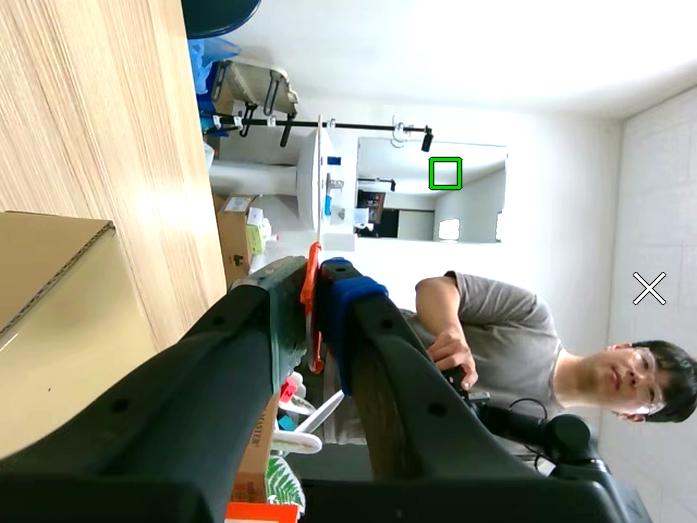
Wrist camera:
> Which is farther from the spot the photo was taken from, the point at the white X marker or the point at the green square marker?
point at the green square marker
